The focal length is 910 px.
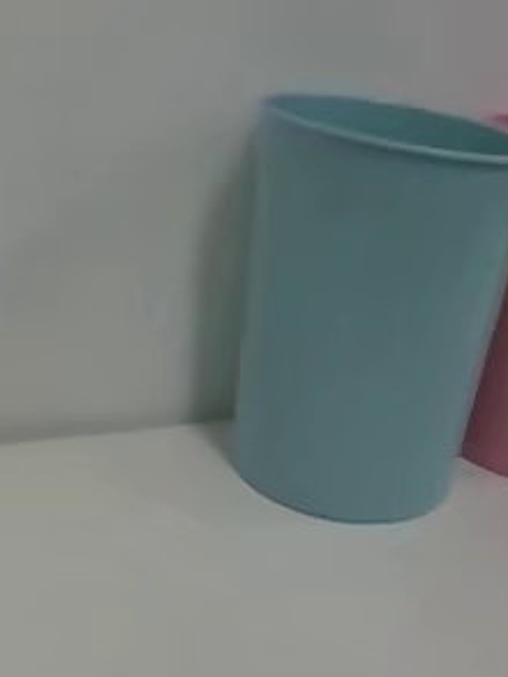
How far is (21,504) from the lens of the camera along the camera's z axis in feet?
1.74

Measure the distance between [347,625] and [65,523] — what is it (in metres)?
0.17

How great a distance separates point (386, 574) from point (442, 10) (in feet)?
1.19

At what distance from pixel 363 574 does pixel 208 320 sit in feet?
0.70

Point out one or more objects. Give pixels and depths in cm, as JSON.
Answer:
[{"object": "light blue bin", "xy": [372, 308], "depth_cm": 49.7}]

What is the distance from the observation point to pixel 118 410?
62.3cm

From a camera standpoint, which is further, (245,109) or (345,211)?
(245,109)

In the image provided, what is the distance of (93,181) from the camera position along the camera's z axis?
1.842ft

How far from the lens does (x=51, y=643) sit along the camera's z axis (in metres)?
0.42

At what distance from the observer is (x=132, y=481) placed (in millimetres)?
567

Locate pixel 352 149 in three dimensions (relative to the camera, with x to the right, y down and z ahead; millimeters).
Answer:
(50, -93, 469)

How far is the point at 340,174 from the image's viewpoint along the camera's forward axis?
1.561 ft

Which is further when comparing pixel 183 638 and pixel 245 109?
pixel 245 109

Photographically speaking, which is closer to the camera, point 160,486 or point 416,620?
point 416,620

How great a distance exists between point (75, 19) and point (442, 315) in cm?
25.2

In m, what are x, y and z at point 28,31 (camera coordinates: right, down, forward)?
(-0.116, -0.158, 0.521)

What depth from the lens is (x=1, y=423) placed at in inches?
23.32

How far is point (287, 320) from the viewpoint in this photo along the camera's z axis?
521mm
